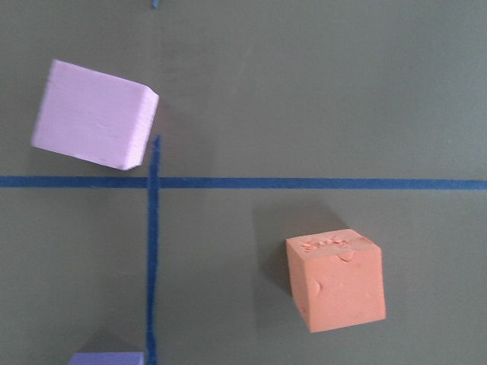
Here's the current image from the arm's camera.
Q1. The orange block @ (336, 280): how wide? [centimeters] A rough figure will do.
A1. 8 cm

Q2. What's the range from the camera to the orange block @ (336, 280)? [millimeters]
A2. 264 mm

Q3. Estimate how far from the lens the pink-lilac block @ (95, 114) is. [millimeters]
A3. 233 mm

